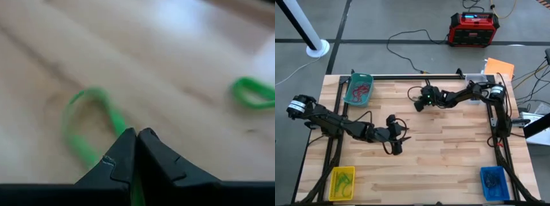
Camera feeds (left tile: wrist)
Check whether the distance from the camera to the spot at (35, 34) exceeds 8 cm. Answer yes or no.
Yes
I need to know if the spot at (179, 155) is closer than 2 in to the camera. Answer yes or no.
No
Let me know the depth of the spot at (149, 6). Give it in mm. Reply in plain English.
The spot at (149, 6) has a depth from the camera of 152 mm.
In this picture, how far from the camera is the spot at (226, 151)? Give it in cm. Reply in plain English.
The depth of the spot at (226, 151) is 10.1 cm.
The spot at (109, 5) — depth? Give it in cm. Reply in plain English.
The spot at (109, 5) has a depth from the camera of 15.4 cm.
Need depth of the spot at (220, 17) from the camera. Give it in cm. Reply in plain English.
In camera coordinates, the spot at (220, 17) has a depth of 14.1 cm.
